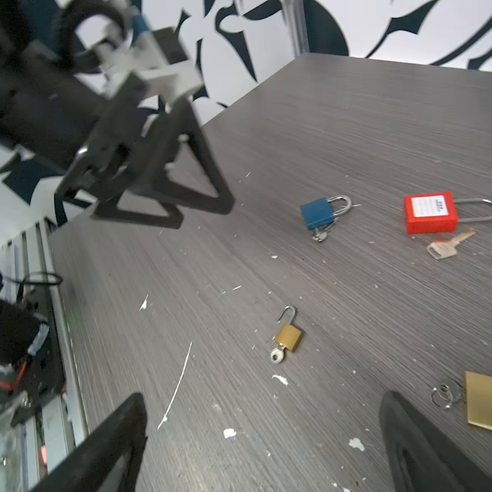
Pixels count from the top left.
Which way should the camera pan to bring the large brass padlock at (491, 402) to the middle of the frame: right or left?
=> Right.
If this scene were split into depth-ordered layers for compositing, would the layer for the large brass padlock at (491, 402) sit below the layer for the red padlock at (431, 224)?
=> No.
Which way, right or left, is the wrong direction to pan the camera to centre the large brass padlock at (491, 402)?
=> Left.
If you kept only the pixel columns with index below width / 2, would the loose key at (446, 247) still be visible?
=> No.
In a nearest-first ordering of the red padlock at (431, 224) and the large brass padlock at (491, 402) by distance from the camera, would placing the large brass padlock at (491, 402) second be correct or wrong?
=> Wrong.
